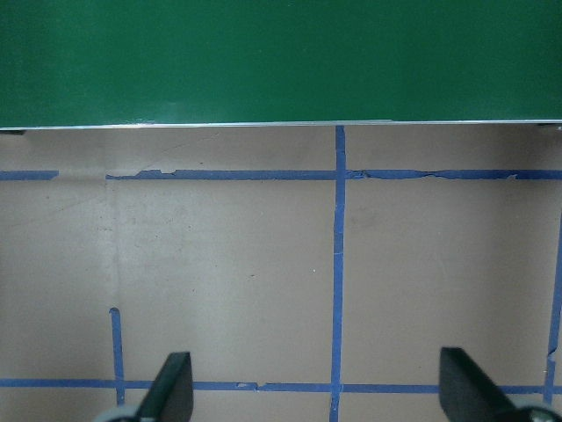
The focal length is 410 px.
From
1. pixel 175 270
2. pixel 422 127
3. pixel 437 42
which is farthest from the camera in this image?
pixel 175 270

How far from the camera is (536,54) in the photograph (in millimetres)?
339

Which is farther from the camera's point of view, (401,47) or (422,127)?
(422,127)

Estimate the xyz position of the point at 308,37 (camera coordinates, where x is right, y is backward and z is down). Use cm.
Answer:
(2.2, -34.3, -14.6)

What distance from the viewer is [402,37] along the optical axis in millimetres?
341

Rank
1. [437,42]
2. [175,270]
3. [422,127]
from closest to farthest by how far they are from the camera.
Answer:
[437,42] → [422,127] → [175,270]

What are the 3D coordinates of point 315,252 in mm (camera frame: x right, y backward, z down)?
(35, -441, 45)

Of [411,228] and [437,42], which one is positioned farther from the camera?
[411,228]

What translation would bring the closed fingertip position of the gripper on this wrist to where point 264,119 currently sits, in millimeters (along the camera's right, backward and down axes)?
(-27, -191, -137)

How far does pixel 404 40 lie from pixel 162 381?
1.060ft

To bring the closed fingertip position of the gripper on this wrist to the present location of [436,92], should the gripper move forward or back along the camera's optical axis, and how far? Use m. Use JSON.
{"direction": "forward", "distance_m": 0.185}

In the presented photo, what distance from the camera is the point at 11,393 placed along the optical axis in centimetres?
47.2

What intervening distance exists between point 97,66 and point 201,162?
5.17 inches

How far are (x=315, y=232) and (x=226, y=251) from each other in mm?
98

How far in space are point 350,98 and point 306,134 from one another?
0.086 m

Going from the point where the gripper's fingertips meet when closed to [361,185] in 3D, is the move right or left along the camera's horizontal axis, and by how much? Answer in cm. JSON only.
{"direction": "right", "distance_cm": 7.1}

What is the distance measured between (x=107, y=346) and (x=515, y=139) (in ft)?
1.625

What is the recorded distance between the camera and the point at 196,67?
0.349 metres

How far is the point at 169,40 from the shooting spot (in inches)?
13.66

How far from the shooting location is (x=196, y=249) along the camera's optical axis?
17.49 inches

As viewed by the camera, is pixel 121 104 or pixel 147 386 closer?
pixel 121 104

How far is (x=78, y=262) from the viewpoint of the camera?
0.450 meters

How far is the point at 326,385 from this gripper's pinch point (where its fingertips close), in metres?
0.333

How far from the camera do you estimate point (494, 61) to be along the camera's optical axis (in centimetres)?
34.1

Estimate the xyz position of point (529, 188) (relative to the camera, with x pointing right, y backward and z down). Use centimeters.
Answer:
(25.7, -42.5, -2.4)

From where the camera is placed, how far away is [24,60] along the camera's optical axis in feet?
1.157

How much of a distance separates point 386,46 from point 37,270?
42.8 centimetres
